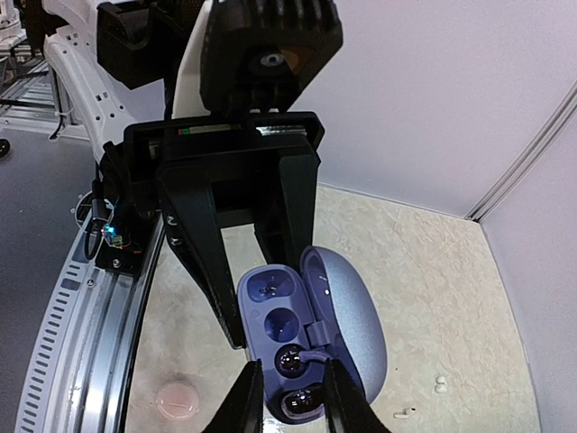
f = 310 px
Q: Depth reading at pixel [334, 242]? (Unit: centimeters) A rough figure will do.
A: 52 centimeters.
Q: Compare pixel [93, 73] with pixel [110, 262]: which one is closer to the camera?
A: Pixel [93, 73].
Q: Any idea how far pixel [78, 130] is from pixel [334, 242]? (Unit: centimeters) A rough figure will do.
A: 55 centimeters.
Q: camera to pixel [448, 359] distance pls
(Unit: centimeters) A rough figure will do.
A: 42 centimeters.
